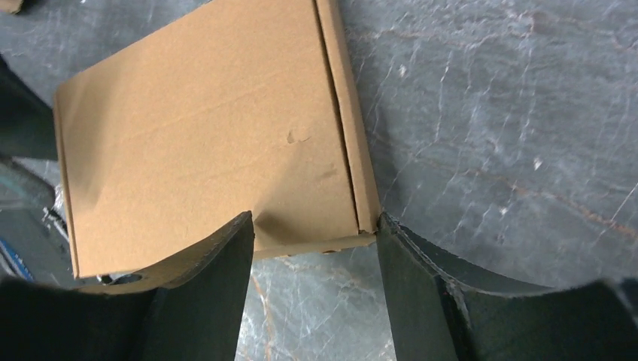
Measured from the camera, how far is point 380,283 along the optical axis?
0.16 m

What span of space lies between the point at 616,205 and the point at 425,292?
10.2 centimetres

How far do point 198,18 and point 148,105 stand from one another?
0.186 feet

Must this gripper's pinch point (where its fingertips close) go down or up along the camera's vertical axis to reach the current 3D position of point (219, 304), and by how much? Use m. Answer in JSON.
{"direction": "down", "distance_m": 0.020}

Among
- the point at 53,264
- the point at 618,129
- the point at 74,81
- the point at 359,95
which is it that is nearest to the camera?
the point at 618,129

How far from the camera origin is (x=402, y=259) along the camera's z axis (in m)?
0.10

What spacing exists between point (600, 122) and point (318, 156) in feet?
0.38

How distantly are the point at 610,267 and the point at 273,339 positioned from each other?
16.3 centimetres

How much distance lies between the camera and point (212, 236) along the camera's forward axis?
0.363 ft

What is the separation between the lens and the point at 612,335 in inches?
1.36

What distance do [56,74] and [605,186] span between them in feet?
1.24

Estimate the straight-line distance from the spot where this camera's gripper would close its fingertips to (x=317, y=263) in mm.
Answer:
38

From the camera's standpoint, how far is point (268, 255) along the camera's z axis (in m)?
0.17

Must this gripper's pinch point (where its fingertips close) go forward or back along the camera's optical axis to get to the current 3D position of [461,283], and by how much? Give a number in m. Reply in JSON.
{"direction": "back", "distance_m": 0.081}

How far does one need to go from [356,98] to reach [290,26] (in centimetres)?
4.6

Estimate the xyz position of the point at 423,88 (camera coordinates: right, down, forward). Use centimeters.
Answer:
(5.1, -4.5, 15.6)

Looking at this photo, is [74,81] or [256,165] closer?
[256,165]

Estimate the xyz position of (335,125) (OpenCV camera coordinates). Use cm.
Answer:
(0.8, -2.5, 14.3)

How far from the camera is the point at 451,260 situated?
0.293ft

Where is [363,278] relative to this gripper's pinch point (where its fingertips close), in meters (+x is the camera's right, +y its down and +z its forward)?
(0.025, 0.033, 0.016)

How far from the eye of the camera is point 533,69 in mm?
138

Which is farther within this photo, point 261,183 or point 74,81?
point 74,81

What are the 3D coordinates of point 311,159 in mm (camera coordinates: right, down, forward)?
(-3, -10, 147)

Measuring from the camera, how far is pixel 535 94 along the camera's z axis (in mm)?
138

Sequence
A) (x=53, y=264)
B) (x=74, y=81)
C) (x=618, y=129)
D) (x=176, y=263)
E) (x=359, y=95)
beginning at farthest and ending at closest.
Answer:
(x=53, y=264)
(x=74, y=81)
(x=359, y=95)
(x=618, y=129)
(x=176, y=263)

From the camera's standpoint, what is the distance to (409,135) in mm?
158
